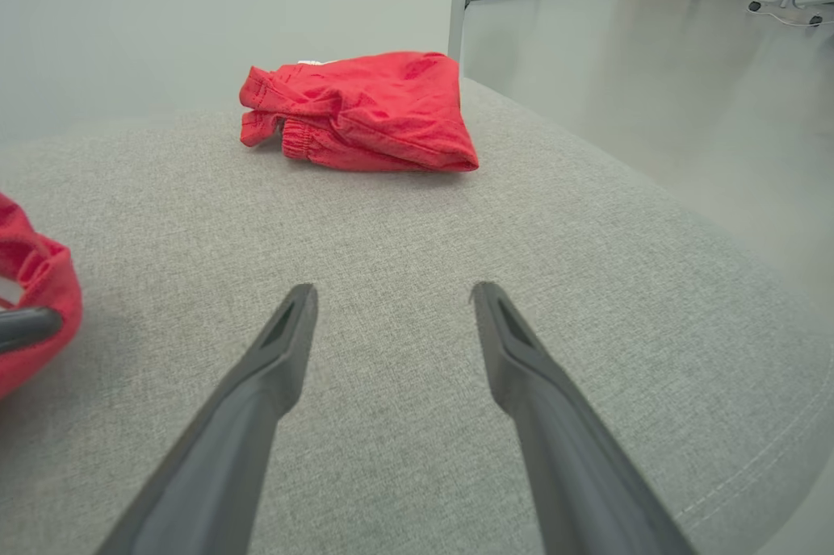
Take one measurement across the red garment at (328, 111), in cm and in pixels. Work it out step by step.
True span ≈ 14.4 cm
Opposite edges: (250, 111), (459, 111)
Span in the image = 459 - 250 = 209 px
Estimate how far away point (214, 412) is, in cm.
6.6
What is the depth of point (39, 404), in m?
0.155
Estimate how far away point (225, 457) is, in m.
0.059
